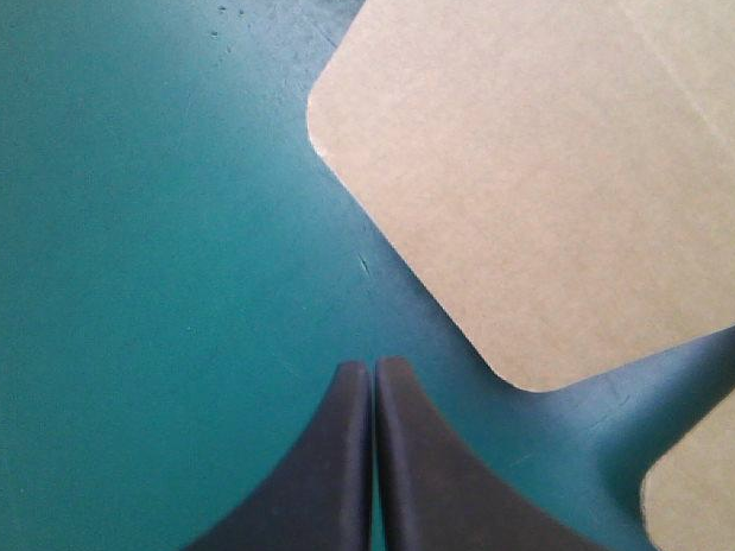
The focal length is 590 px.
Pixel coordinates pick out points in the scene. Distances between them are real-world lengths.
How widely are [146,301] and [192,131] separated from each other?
83 millimetres

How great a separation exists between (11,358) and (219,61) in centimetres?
17.2

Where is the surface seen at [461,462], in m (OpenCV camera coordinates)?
(0.012, 0.025, 0.080)

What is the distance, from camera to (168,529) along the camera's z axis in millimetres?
254

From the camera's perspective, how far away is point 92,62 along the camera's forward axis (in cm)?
29.5

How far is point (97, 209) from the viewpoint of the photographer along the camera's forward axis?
28.2cm

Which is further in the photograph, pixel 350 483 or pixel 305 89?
pixel 305 89

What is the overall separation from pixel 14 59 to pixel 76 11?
4.2 centimetres

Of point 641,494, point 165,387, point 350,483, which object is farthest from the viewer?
point 165,387

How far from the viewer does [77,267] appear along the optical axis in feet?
0.919

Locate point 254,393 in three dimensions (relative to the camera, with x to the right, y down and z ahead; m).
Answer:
(-0.048, 0.050, 0.253)

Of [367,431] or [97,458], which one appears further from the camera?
[97,458]

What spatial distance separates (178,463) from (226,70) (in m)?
0.181

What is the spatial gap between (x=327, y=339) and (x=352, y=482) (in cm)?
17.5

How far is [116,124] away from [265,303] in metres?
0.120

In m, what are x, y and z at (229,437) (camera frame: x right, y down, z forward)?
(-0.058, 0.069, 0.253)

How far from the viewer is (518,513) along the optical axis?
0.222 feet

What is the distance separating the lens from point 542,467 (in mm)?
226

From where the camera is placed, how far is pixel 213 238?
10.53 inches

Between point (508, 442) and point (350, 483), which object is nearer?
point (350, 483)

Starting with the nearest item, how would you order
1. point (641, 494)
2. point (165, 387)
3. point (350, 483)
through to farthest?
point (350, 483) < point (641, 494) < point (165, 387)

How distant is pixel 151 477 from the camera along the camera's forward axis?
0.847 feet

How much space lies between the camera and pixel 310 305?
0.831ft
